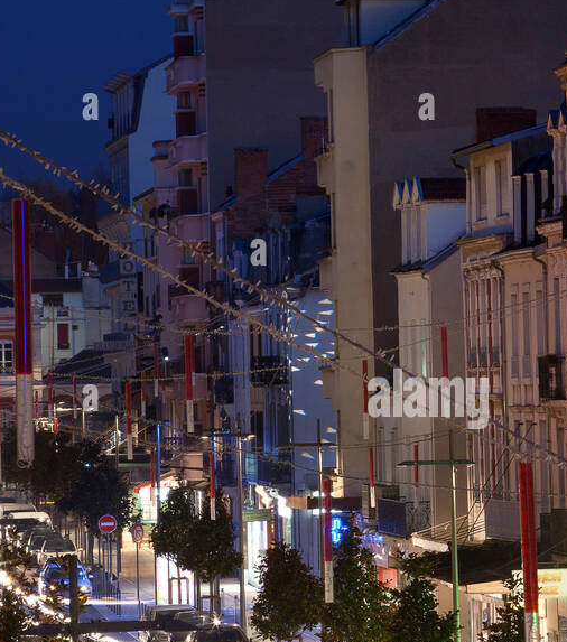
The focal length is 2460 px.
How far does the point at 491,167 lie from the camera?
2531 inches

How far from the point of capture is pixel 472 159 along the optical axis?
6583 cm

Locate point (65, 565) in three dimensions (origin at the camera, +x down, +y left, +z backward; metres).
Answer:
(3.87, 3.45, -39.06)

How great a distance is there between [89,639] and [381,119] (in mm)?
44100

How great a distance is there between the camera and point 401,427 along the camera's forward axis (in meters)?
73.2

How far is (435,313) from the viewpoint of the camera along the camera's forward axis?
69.9m

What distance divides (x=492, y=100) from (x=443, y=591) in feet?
52.0

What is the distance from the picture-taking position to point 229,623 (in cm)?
7615

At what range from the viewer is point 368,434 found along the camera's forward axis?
242ft

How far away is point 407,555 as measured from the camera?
64497 millimetres

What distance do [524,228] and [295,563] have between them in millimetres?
10242

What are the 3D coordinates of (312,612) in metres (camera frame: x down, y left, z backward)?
(7.19, -0.70, -60.55)

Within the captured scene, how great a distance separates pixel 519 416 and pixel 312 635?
752 inches

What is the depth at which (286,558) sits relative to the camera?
62029mm

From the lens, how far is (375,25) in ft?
250

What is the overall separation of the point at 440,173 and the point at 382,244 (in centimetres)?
308

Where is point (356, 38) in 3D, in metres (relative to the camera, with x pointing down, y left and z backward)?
(-8.72, -2.28, -76.57)

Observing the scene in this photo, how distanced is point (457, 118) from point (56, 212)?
181ft
